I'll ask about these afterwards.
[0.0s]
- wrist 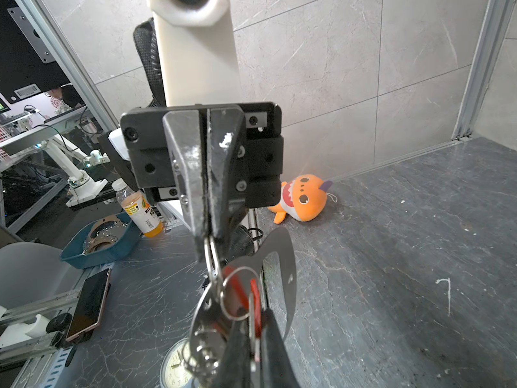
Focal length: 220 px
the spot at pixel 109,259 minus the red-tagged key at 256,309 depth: 58cm
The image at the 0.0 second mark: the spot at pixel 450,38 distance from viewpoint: 59cm
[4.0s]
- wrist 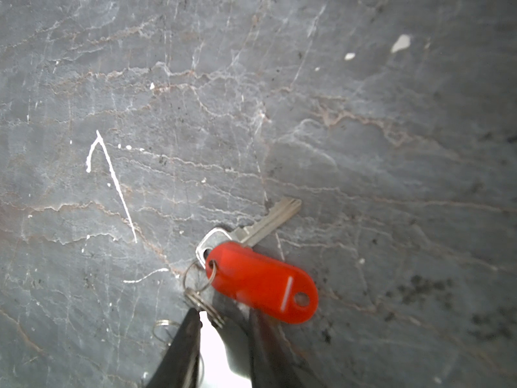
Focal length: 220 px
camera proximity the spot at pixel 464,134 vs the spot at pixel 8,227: The spot at pixel 464,134
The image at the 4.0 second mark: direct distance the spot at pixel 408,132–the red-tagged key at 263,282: 7cm
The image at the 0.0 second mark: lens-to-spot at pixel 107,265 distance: 68cm
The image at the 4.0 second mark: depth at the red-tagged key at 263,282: 9cm
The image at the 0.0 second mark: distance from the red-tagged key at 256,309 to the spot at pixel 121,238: 71cm
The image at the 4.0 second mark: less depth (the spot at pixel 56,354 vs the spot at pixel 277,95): The spot at pixel 277,95
